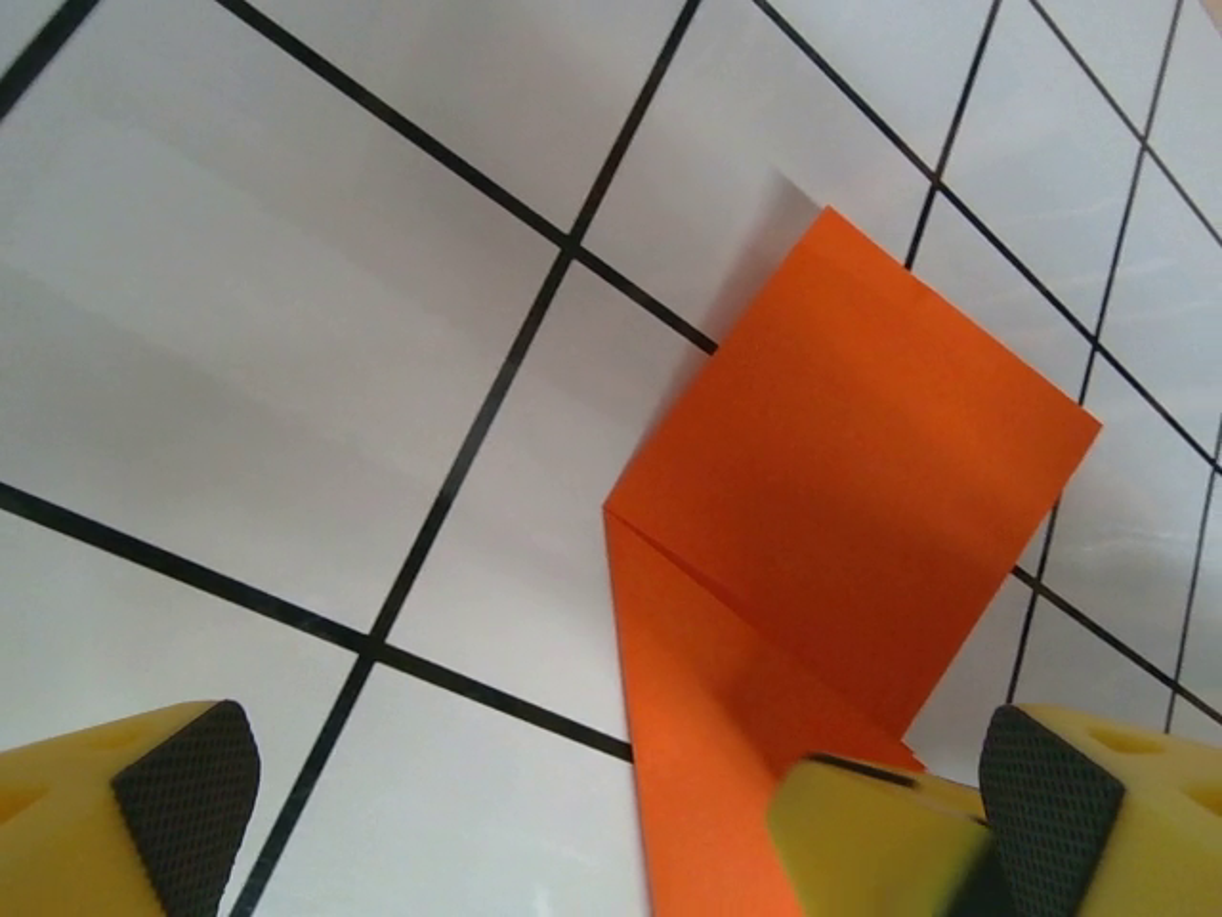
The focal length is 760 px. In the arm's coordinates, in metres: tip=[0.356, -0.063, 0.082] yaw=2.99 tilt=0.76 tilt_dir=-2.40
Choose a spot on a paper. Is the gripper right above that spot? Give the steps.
Paper: pixel (860, 497)
Going straight down, the gripper lands at: (434, 658)
Offset right in the picture ≈ 0.121 m
Offset up in the picture ≈ 0.037 m
Picture right, in the arm's axes = (cos(yaw), sin(yaw)) = (cos(2.99), sin(2.99)) = (-0.989, 0.151)
Picture up, in the arm's axes = (-sin(yaw), cos(yaw)) = (-0.151, -0.989)
Move = offset right × picture right + offset up × picture up = 0.121 × (-0.989, 0.151) + 0.037 × (-0.151, -0.989) = (-0.125, -0.018) m
New position = tip + move = (0.356, -0.063) + (-0.125, -0.018) = (0.231, -0.081) m
Length of the move = √((-0.125)² + (-0.018)²) = 0.126 m
Lined up (within 0.02 m)? 0.126 ≥ 0.02, so no
